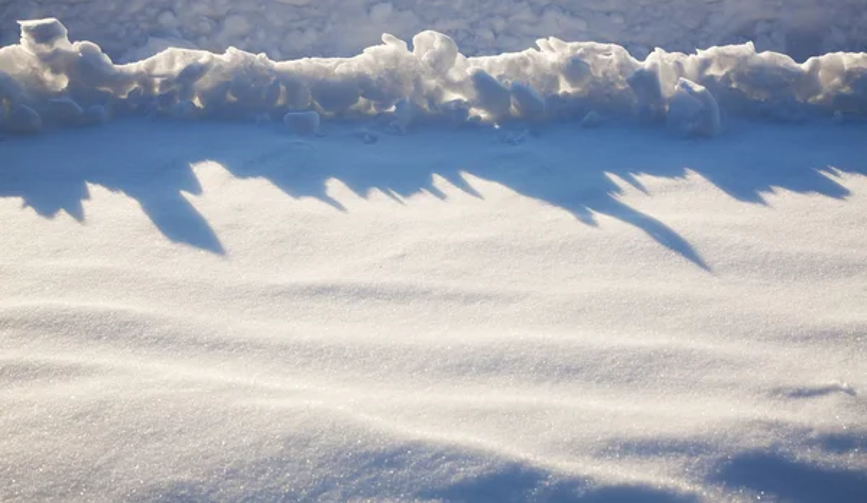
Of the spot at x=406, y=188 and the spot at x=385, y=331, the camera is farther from the spot at x=406, y=188.
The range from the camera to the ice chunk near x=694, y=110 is 12 ft.
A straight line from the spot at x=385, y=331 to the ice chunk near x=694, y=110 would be 5 ft long.
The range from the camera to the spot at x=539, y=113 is 13 ft.
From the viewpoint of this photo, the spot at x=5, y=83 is 12 ft away.
